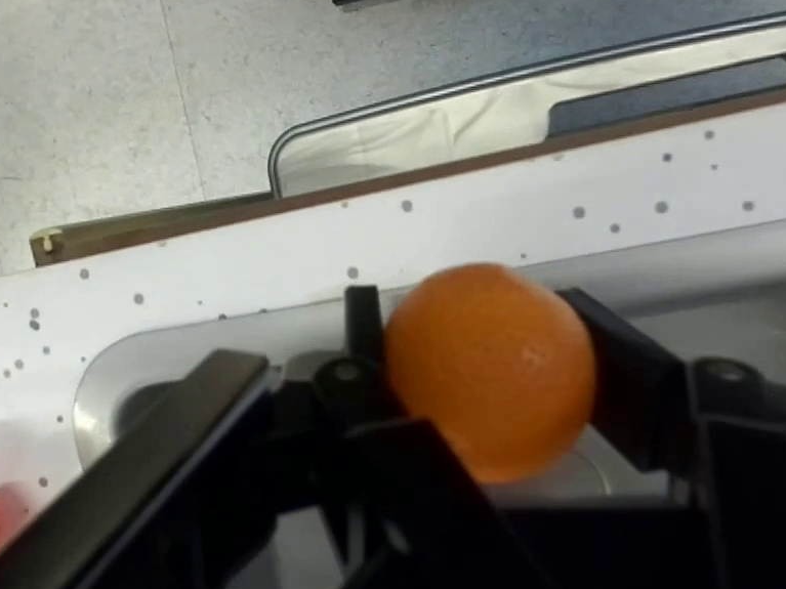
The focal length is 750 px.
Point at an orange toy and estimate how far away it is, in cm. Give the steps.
Location: (487, 340)
Endpoints: (417, 287), (573, 443)
Span in the image = sqrt((573 - 417)**2 + (443 - 287)**2) = 221 px
Actual span ~ 4.1 cm
Depth = focal length * actual span / span in the image = 750 * 4.1 / 221 = 13.9 cm
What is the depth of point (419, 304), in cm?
14.6
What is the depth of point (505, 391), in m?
0.132
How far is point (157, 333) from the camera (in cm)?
20.9
